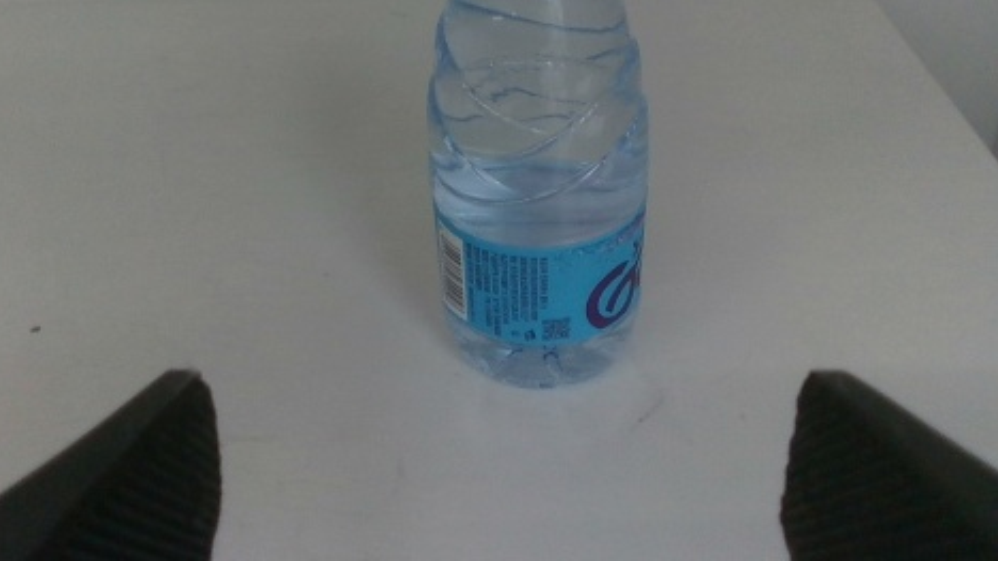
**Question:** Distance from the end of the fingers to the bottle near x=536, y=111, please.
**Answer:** Approximately 0.14 m

